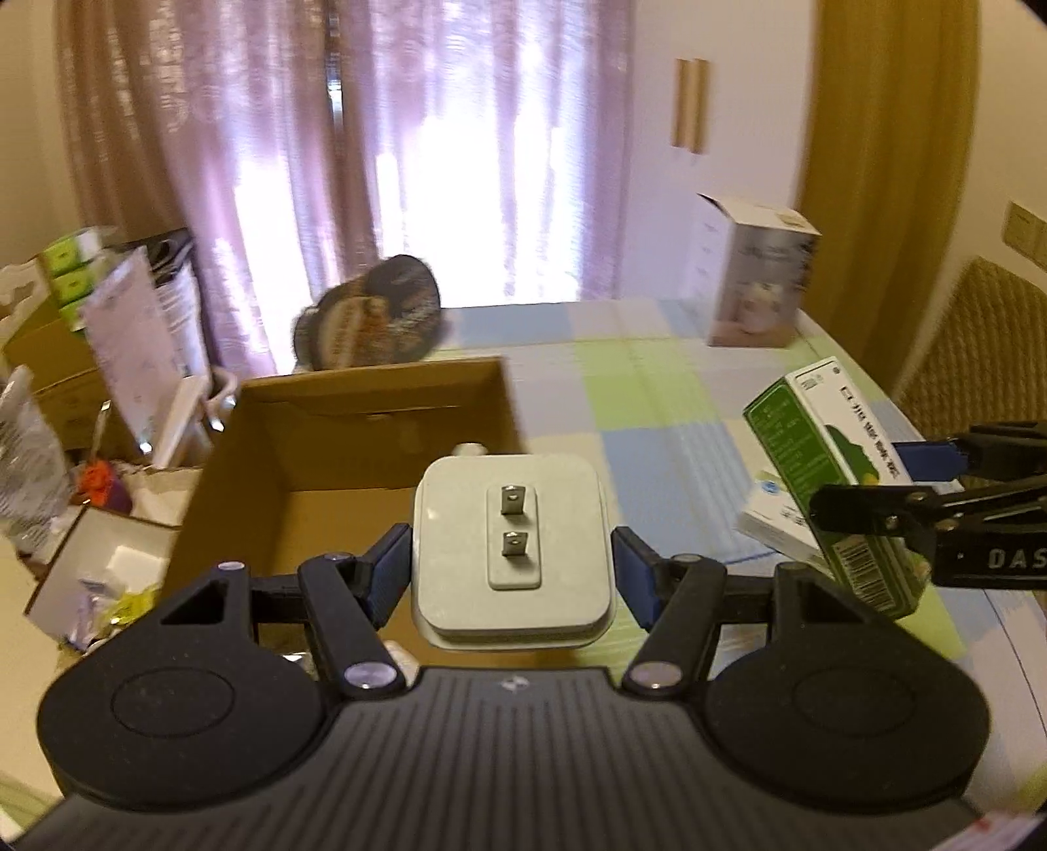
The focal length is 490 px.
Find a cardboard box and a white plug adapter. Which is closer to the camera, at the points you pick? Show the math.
Cardboard box: pixel (750, 252), depth ≈ 53.1 cm
White plug adapter: pixel (514, 568), depth ≈ 11.6 cm
Depths: 11.6 < 53.1
Closer: white plug adapter
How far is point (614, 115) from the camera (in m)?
1.25
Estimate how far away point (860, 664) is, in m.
0.05
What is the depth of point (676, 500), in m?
0.43
